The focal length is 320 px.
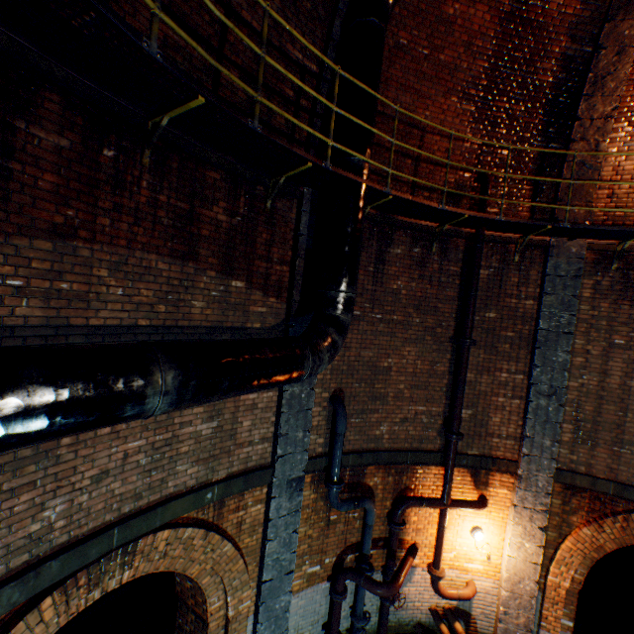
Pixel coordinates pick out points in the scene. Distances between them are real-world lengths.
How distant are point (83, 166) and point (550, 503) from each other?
10.0 meters

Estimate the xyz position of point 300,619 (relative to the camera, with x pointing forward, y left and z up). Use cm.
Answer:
(640, 33, -611)

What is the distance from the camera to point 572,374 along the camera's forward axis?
680 cm

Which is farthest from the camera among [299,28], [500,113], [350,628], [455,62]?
[350,628]

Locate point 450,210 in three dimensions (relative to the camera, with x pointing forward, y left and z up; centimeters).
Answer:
(557, -234, 187)

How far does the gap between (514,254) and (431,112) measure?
3.41m

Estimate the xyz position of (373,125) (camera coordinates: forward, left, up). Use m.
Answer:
(4.84, -0.87, 2.92)

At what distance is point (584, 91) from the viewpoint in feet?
20.0

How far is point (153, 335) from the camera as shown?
4.05m

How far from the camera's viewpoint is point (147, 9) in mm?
3500

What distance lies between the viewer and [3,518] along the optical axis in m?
2.99

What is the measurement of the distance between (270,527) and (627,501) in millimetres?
7212

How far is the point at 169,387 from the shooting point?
2.51m

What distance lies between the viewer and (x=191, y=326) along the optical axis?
4469 mm

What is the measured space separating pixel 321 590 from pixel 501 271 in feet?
25.4

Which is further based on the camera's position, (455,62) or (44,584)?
(455,62)

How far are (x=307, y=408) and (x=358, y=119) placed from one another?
4795 mm

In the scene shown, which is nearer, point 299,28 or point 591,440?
point 299,28

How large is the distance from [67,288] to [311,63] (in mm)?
4882

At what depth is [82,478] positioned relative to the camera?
3566 mm

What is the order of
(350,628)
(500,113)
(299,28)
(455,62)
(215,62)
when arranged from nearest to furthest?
(215,62)
(299,28)
(455,62)
(500,113)
(350,628)

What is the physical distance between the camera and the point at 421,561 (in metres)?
7.18
